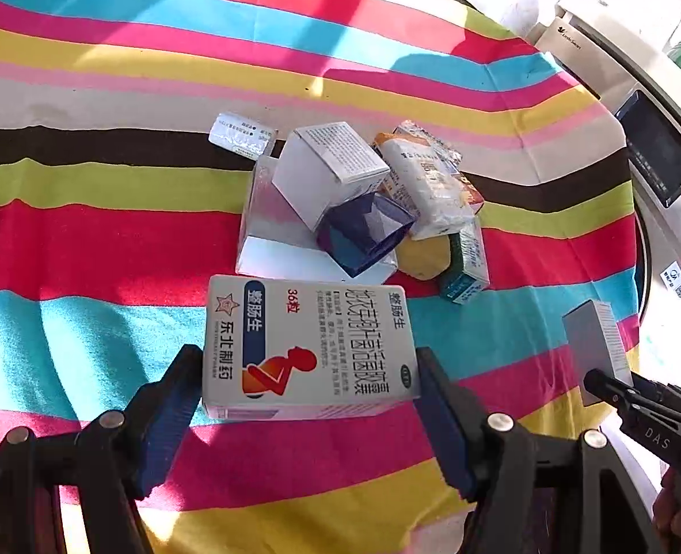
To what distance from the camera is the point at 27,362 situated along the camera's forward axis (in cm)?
11.8

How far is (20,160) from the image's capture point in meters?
0.166

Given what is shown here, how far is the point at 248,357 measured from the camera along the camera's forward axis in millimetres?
95

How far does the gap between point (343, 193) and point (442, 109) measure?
339 mm

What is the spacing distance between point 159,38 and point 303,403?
37.8 cm

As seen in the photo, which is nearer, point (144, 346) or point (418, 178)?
point (144, 346)

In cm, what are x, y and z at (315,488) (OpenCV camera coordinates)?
(-1.0, 10.1, 14.8)

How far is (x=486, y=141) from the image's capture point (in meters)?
0.429

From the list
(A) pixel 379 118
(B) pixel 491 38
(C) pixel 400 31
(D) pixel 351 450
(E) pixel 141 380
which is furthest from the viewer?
(B) pixel 491 38

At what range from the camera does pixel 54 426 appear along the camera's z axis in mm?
111

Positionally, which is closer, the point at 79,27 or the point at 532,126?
the point at 79,27

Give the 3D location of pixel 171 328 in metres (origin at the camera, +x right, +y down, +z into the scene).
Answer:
(-0.085, 0.027, 0.165)

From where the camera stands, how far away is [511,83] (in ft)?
1.514

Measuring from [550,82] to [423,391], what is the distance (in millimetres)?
559

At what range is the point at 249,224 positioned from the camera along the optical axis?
0.174 meters

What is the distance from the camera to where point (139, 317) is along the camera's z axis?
0.525ft

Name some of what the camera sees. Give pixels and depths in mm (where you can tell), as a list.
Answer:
- striped cloth [72, 71]: 218 mm
- white medicine box [311, 348]: 102 mm
- blister pack [242, 135]: 230 mm
- grey-white box [593, 342]

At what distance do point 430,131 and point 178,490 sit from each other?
418 millimetres
